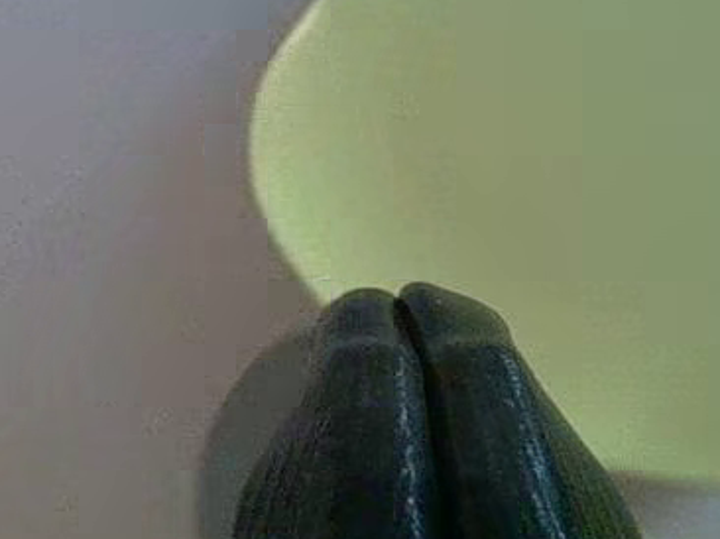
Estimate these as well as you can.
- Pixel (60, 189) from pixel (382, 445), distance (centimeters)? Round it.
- 42 centimeters.
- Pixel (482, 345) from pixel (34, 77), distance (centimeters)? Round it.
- 37 centimeters.
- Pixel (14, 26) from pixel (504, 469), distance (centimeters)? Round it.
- 37 centimeters.
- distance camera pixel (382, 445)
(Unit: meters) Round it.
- 0.07 meters.
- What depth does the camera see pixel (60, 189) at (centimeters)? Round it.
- 44 centimeters.
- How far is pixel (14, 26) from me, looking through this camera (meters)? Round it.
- 0.37 meters.
